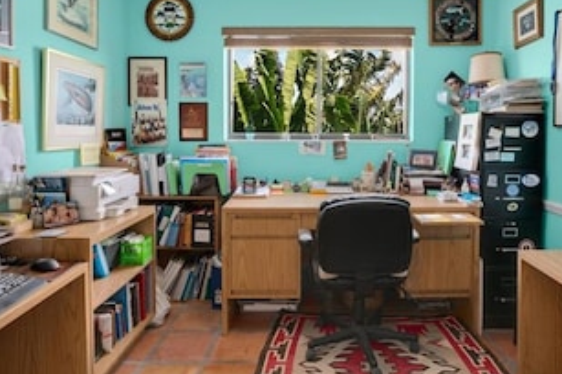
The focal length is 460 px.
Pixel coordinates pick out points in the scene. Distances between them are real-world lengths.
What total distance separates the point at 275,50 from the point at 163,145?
1.20m

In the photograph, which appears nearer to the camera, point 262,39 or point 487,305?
point 487,305

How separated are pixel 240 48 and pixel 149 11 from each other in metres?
0.78

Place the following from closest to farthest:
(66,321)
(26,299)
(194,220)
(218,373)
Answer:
(26,299), (66,321), (218,373), (194,220)

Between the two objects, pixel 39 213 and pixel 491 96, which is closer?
pixel 39 213

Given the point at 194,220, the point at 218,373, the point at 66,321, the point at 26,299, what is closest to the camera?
the point at 26,299

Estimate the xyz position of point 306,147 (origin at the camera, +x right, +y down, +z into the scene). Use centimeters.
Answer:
(23, -34, 371)

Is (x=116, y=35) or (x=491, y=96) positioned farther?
(x=116, y=35)

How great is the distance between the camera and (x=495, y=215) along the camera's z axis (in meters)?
2.89

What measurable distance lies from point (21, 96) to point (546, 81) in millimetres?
3080

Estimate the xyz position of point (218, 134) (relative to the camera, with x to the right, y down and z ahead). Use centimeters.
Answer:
(-49, -45, 377)

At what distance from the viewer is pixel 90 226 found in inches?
96.1

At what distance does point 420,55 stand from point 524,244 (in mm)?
1637

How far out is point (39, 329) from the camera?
226 cm

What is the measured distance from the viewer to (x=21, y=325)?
227 cm

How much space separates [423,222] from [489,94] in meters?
1.01

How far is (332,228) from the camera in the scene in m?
2.49

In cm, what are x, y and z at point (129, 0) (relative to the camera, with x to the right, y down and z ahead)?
(-122, -153, 368)

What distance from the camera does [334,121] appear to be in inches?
148

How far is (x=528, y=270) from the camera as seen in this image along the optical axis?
2.24 meters

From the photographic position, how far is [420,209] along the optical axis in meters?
2.95

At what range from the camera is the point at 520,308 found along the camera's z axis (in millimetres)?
2286

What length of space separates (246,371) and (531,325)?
59.8 inches
